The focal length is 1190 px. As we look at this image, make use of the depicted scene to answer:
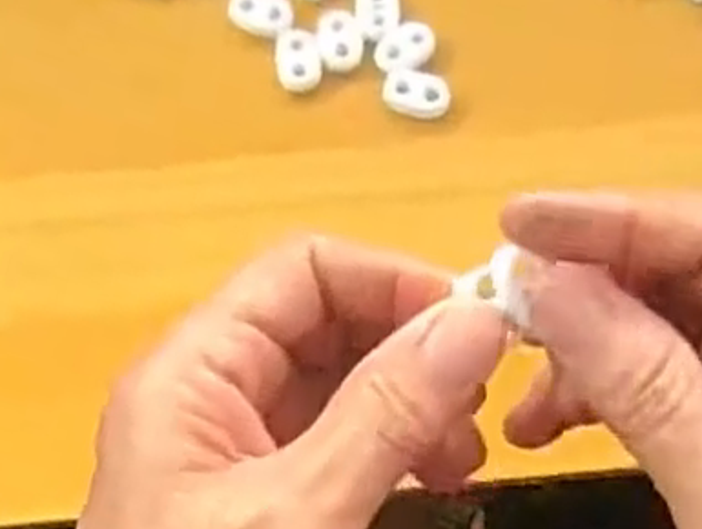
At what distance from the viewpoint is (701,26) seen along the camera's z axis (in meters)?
0.412

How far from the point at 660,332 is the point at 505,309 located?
34mm

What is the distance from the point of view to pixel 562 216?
0.807 ft

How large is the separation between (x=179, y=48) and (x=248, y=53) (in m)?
0.024

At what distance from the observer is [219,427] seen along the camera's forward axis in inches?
9.54

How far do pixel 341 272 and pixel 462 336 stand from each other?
0.097 ft

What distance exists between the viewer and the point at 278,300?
0.253 meters

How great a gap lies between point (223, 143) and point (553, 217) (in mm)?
179

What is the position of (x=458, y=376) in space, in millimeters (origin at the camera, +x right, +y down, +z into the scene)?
(23, 23, 249)

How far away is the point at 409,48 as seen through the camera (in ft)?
1.339

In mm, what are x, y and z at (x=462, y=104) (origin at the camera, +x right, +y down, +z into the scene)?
(38, -55, 408)

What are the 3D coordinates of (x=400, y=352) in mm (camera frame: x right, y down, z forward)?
(10, 18, 248)

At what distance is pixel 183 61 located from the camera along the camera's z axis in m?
0.408

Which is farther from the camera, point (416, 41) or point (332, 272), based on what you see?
point (416, 41)

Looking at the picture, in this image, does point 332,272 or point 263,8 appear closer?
point 332,272

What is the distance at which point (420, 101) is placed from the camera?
399 millimetres

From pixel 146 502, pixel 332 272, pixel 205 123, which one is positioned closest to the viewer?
pixel 146 502

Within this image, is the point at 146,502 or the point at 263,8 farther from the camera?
the point at 263,8

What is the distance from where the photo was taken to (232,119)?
0.404 m

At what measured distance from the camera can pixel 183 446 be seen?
0.237m

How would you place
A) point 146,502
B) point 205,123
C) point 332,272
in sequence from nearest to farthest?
point 146,502
point 332,272
point 205,123

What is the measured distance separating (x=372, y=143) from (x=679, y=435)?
0.196m

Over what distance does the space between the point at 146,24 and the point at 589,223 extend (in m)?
0.221
